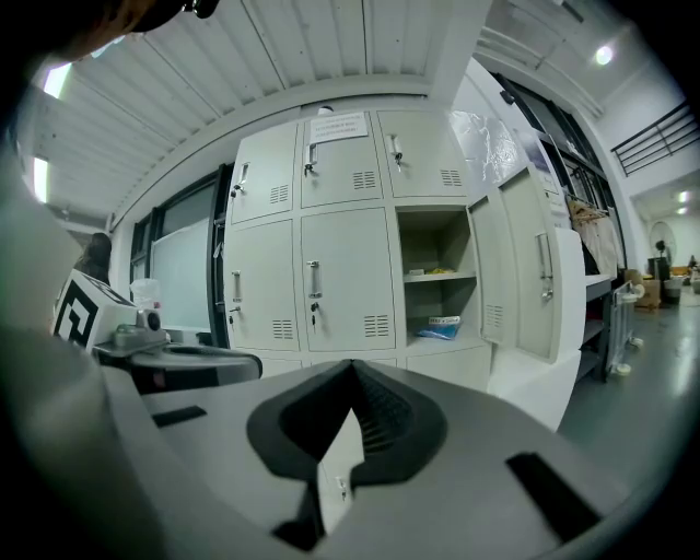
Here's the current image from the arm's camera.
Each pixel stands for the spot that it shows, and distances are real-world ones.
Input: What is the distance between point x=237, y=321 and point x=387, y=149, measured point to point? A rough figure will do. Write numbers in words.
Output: eighty centimetres
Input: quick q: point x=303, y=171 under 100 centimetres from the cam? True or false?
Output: true
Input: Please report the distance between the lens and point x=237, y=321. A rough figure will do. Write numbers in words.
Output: fifty-one centimetres
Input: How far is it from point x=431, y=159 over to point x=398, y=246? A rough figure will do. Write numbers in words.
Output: thirty-four centimetres
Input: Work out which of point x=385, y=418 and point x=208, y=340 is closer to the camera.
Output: point x=385, y=418
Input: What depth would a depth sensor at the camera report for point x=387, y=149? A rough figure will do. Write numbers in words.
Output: forty-eight centimetres
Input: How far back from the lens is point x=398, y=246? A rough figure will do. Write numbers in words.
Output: forty-six centimetres
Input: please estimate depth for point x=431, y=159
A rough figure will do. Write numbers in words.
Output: forty-six centimetres
